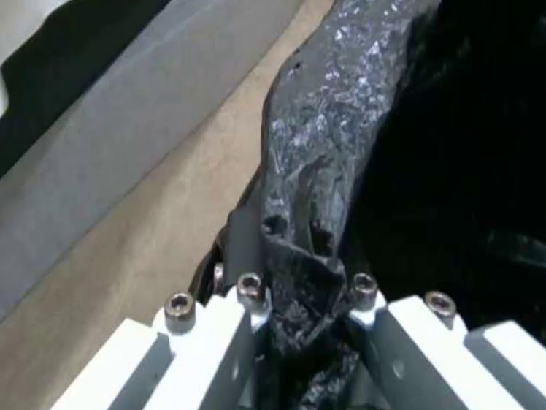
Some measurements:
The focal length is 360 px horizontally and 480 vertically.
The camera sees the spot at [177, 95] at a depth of 58 centimeters.
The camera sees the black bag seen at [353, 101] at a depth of 12 centimeters.
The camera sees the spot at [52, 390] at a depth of 43 centimeters.
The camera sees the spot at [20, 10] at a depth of 27 centimeters.
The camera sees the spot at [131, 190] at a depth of 58 centimeters.
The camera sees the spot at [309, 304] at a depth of 10 centimeters.
